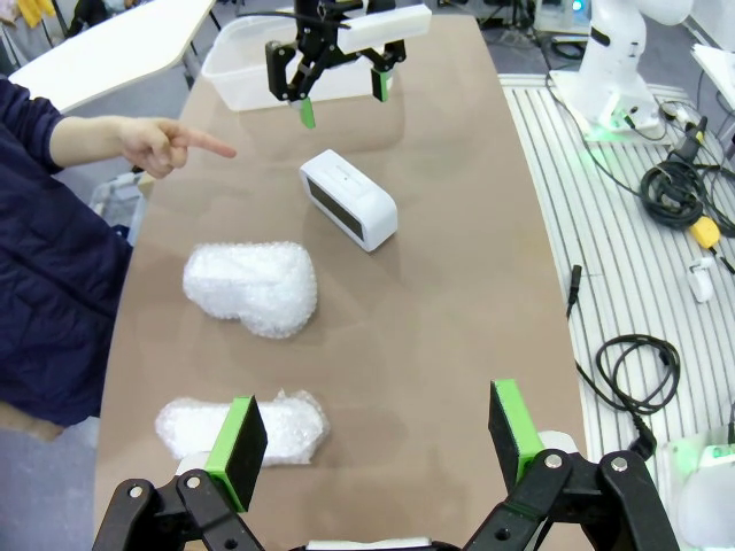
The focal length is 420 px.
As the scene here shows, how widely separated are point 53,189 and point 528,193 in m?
0.722

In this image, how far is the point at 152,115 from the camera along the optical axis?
216.9 centimetres

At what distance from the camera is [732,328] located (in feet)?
1.771

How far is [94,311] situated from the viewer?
581 mm

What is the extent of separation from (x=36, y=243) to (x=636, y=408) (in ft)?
2.960

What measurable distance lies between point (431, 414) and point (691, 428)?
445 millimetres

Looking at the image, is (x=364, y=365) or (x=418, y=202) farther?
(x=418, y=202)

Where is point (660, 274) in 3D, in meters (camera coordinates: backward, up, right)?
(-0.604, 0.012, 0.502)

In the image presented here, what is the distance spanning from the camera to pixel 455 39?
0.726 m

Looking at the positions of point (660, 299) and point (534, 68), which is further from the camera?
point (534, 68)

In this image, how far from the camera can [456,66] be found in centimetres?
68.3

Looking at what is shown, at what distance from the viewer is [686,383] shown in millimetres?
516

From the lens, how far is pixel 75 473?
1321mm

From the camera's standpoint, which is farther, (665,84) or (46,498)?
(665,84)

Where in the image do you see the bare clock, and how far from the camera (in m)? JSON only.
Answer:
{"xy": [347, 199], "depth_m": 0.474}

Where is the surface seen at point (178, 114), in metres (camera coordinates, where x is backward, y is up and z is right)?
(-2.124, 0.980, -1.127)

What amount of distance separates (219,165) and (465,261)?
41.2cm

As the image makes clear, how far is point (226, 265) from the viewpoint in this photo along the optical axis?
439 millimetres
